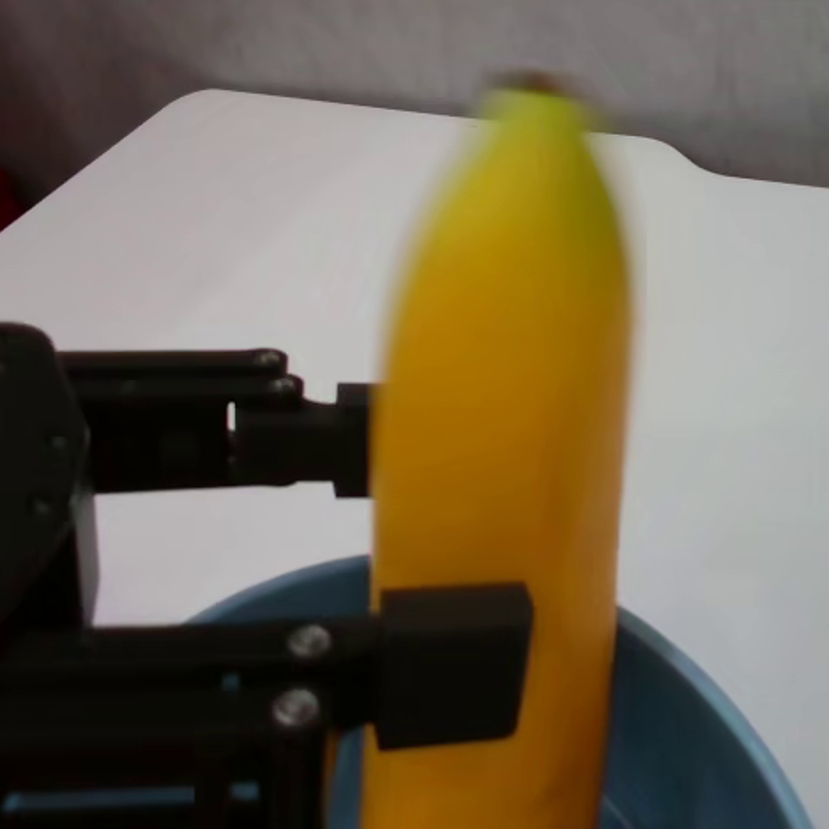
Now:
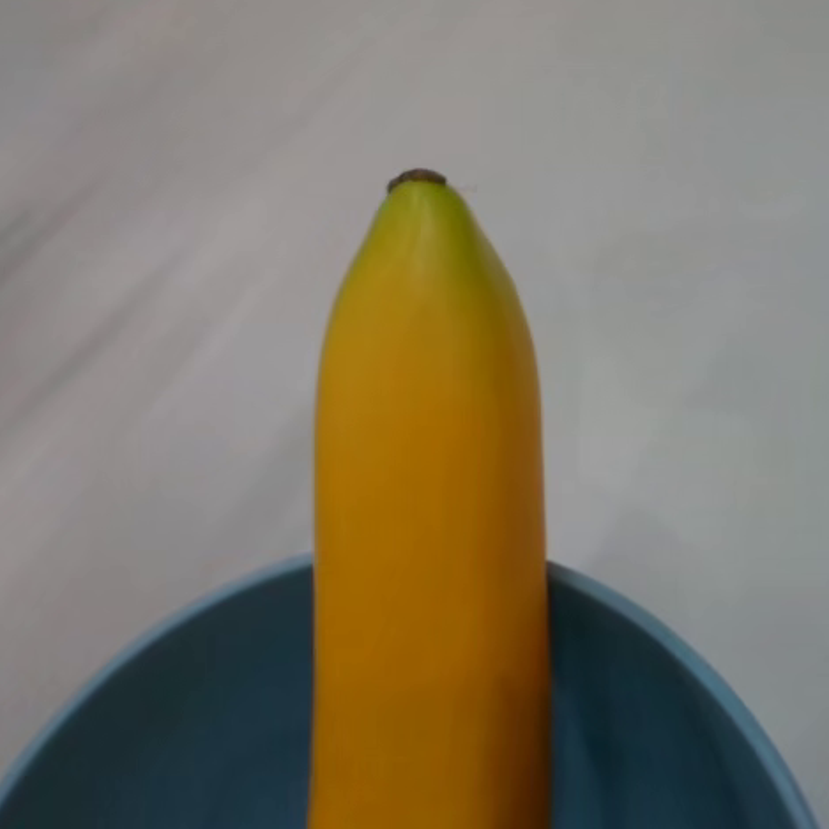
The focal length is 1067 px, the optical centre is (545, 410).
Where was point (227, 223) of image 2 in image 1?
[291, 530]
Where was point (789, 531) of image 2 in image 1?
out of view
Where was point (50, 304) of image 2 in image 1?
[129, 602]
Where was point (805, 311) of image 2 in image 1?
[803, 653]
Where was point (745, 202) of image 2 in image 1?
[749, 540]
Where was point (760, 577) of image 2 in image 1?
out of view
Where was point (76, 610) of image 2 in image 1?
out of view
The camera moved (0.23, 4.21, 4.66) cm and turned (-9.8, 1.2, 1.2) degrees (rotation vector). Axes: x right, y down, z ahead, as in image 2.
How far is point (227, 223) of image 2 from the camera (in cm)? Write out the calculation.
Match in image 1: (291, 530)
Lens distortion: small
Corrected for the turn = (291, 530) rotated by (9.8, -1.2, -1.2) degrees = (269, 353)
Shift in y = 353 - 223 = 130 px
Pixels from centre = 353 - 410 = -57 px
Depth = (focal length * move down - pixels from centre * move ahead) / shift = (1067 * 4.21 - (-57) * 4.66) / 130 = (4492.07 - (-265.62)) / 130 = 4757.69 / 130 = 36.6 cm
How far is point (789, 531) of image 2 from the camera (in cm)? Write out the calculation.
Match in image 1: out of view, so can't triangulate
Estimated depth: about 25.1 cm
